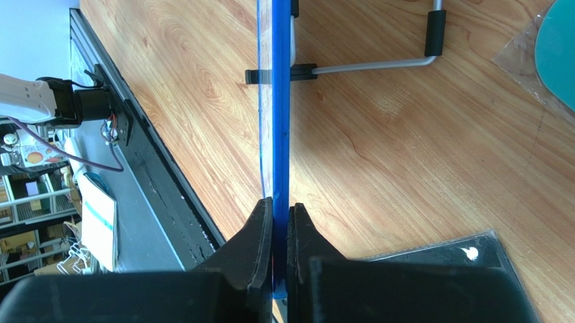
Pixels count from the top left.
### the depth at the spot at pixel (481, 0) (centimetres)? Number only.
19.6

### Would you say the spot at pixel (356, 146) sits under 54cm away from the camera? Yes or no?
Yes.

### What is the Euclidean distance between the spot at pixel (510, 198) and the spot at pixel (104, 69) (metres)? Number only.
0.745

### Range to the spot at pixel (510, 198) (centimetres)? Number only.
20.3

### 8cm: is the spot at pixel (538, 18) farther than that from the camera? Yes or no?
Yes.

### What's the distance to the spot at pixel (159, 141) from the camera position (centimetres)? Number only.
56.9

